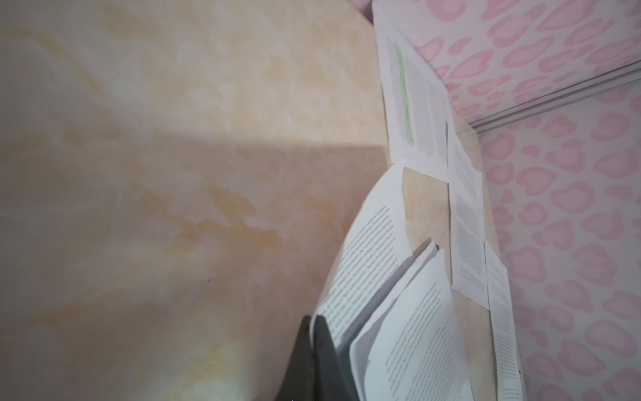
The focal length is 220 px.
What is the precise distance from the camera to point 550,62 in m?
0.447

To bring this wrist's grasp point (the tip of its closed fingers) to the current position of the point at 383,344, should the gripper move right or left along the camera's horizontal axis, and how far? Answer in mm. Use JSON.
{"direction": "right", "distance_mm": 60}

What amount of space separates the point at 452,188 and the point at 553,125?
0.434 meters

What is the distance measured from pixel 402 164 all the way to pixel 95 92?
10.70 inches

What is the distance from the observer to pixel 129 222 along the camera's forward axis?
9.3cm

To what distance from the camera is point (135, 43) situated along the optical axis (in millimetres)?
105

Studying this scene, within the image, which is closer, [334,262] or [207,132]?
[207,132]

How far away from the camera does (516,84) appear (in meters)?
0.504

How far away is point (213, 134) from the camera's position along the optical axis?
123 millimetres

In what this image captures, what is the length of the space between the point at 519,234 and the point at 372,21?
2.162ft

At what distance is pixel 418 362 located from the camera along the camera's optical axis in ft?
0.722

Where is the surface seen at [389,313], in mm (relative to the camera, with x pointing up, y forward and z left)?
(-96, 202, -70)

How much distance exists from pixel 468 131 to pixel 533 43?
194 millimetres

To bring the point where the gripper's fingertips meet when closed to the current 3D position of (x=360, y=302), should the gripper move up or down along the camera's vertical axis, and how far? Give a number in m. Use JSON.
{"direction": "down", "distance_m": 0.027}

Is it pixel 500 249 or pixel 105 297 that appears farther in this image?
pixel 500 249

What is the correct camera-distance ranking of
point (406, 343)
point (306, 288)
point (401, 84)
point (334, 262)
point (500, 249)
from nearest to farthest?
point (306, 288), point (334, 262), point (406, 343), point (401, 84), point (500, 249)

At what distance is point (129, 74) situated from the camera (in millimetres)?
102

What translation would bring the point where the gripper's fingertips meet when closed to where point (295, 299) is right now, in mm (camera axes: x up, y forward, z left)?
(-7, 47, 10)

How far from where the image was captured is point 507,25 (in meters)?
0.355

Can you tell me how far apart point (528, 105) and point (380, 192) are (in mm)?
644

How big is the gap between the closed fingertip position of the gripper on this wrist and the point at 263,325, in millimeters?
43

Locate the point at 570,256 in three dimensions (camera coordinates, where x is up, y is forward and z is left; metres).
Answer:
(-0.128, 0.546, -0.630)

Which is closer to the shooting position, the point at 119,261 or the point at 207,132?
the point at 119,261

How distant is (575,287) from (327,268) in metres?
0.742

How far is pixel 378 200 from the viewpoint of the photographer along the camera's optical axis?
8.82 inches

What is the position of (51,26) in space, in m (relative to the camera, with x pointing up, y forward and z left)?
(0.063, 0.087, 0.101)

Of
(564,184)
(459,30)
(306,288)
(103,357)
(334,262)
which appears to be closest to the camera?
(103,357)
